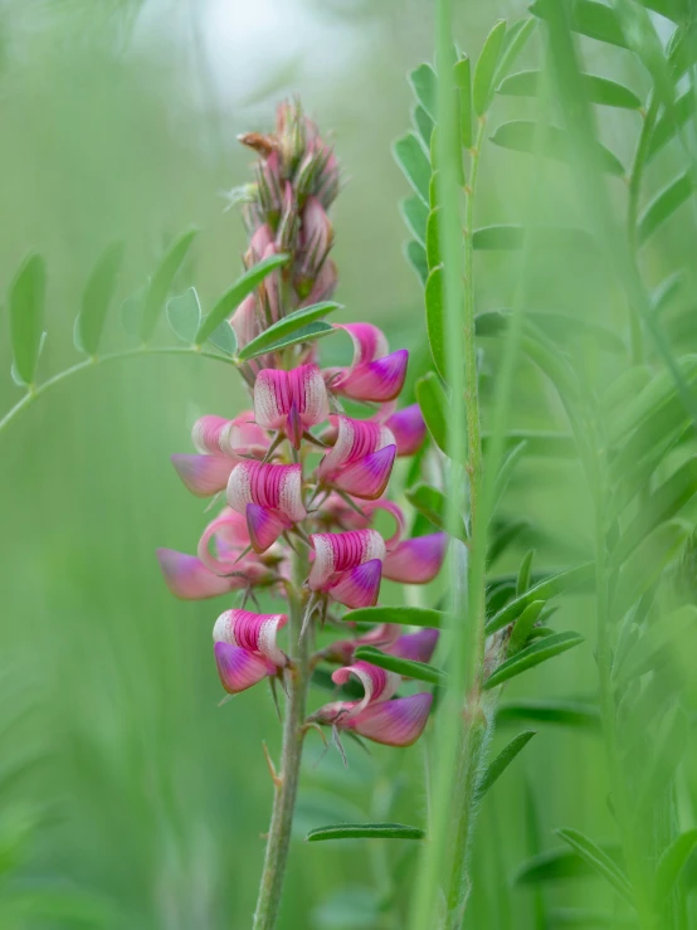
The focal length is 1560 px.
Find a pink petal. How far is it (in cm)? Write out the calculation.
Pixel: (391, 720)
Endpoints: (340, 728), (429, 712)
Apparent size = √((429 - 340)² + (728 - 712)²) = 90 px
Physical size ≈ 1.1 cm
Distance = focal length · physical size / apparent size = 1560 · 1.1 / 90 = 19.1 cm
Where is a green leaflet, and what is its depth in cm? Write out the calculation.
Pixel: (28, 316)
Endpoints: (24, 381), (30, 256)
Apparent size = √((30 - 24)² + (381 - 256)²) = 125 px
Physical size ≈ 1.6 cm
Distance = focal length · physical size / apparent size = 1560 · 1.6 / 125 = 20.0 cm
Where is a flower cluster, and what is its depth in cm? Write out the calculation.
Pixel: (289, 477)
Endpoints: (284, 105), (325, 724)
Apparent size = √((325 - 284)² + (724 - 105)²) = 620 px
Physical size ≈ 8.0 cm
Distance = focal length · physical size / apparent size = 1560 · 8.0 / 620 = 20.1 cm
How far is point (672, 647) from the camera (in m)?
0.176
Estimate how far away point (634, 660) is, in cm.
18.3
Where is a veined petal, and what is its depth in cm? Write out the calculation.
Pixel: (193, 577)
Endpoints: (157, 559), (235, 589)
Apparent size = √((235 - 157)² + (589 - 559)²) = 84 px
Physical size ≈ 1.1 cm
Distance = focal length · physical size / apparent size = 1560 · 1.1 / 84 = 20.4 cm
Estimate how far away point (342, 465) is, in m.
0.196
